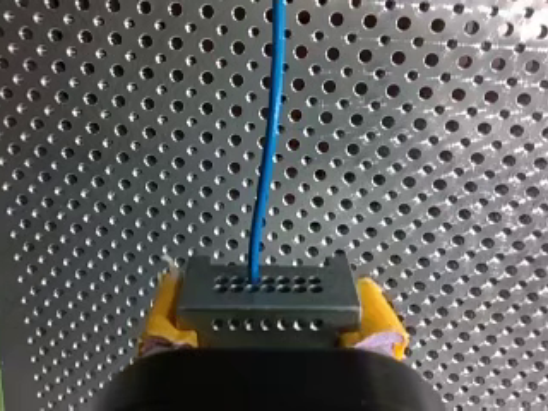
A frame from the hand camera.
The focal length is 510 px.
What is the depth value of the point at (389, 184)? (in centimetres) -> 35.6 centimetres or so.
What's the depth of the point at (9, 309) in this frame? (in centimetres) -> 42.6 centimetres.
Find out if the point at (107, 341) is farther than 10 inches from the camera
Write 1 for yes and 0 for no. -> 1
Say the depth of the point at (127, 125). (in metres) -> I'd say 0.356 metres.
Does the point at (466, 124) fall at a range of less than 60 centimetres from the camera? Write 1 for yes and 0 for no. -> 1
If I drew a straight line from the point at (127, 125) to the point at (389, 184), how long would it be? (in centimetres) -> Best guess: 18.5 centimetres.
